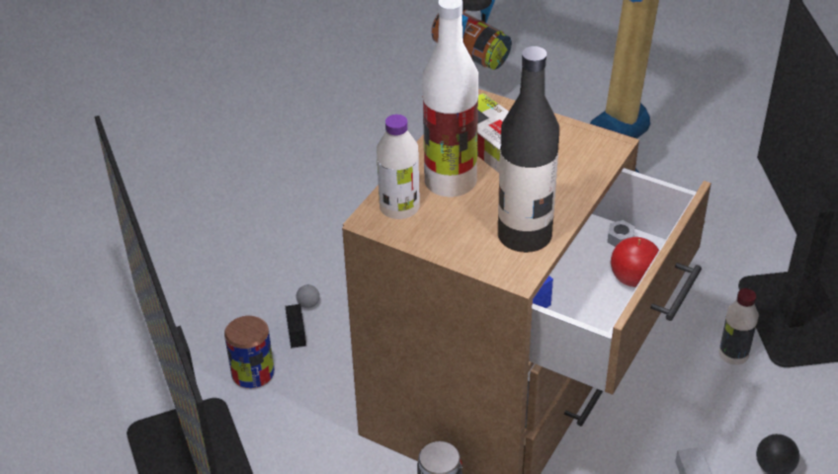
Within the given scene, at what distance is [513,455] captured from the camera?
6.331 feet

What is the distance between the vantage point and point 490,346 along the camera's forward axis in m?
1.796

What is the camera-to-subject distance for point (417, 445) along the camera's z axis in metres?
2.045

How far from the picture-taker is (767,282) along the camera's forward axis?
2.341 meters

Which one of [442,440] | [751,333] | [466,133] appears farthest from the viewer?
[751,333]

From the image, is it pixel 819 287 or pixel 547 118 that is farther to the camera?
pixel 819 287

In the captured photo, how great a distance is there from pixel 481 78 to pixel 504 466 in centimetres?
111.6

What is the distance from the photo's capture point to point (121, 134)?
2.707m

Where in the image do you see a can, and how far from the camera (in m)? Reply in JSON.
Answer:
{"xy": [249, 352], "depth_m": 2.124}

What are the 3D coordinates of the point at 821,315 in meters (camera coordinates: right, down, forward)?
(0.710, 0.139, 2.280)

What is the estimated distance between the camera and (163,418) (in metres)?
2.135

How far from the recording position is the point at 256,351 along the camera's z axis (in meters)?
2.129

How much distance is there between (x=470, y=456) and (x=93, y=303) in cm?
79.1

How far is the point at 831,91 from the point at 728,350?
466 mm

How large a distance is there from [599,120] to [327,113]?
0.629 m

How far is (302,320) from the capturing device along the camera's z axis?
225.0 centimetres

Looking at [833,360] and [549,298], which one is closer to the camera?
[549,298]

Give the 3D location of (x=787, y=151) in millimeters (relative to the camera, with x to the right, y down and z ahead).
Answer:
(643, -149, 2258)
